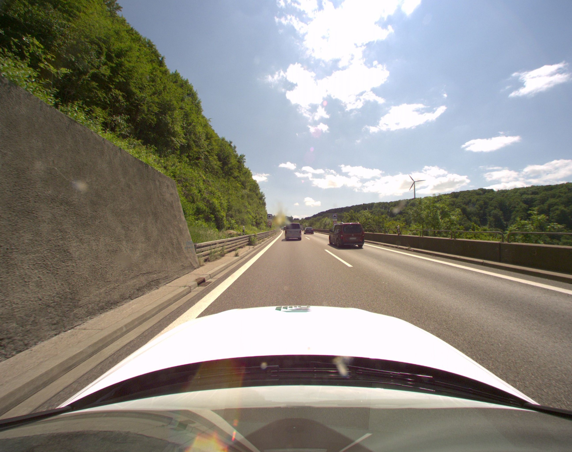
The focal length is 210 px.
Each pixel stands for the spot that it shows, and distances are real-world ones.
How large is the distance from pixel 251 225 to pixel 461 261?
98.7ft

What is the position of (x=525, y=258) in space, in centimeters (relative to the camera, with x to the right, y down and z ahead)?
(779, 109, 710)

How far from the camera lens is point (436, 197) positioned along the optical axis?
68.0 ft

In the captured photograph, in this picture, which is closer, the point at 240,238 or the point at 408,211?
the point at 240,238

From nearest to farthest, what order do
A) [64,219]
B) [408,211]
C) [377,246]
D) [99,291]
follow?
[64,219] → [99,291] → [377,246] → [408,211]

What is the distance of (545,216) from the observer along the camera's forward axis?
14369 millimetres

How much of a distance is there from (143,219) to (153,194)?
99cm

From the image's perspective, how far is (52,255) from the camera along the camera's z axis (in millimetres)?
3067

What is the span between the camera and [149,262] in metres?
4.99

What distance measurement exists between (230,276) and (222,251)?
373cm

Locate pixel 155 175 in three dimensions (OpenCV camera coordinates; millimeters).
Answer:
(-3937, -1420, 6245)

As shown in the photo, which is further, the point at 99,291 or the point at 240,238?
the point at 240,238

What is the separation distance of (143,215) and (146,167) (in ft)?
4.91

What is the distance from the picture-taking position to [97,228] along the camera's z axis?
3883mm

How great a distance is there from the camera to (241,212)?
2826 centimetres

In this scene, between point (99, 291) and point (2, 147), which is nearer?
point (2, 147)

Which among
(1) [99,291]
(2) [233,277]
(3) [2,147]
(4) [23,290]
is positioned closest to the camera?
(4) [23,290]

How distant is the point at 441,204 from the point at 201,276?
22.2 meters

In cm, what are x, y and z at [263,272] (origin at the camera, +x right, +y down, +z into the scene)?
(-88, 157, 708)

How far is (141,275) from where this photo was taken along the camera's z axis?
15.2 ft

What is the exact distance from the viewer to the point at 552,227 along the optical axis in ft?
46.0

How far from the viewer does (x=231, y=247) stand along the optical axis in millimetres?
11733

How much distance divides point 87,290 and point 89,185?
6.20 ft
